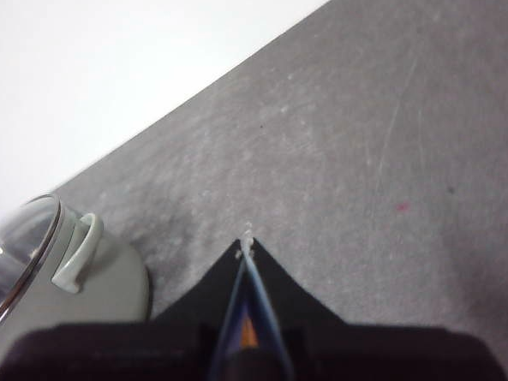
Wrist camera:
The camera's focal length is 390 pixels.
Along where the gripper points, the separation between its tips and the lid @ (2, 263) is 27.2cm.
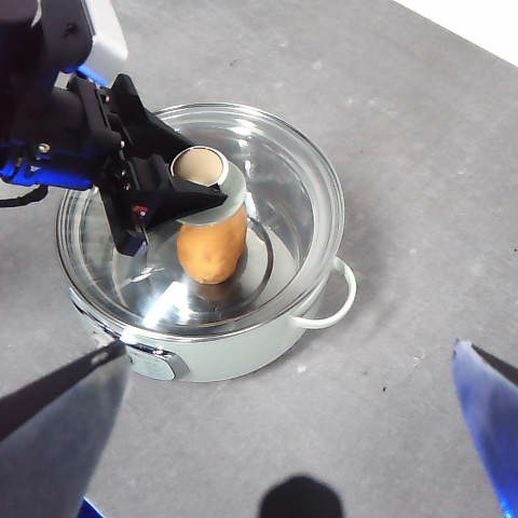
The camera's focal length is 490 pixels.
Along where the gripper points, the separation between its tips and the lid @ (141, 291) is 32.2cm.
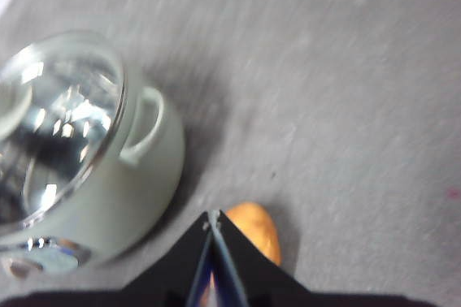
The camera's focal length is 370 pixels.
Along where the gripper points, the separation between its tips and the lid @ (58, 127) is 33.2cm.
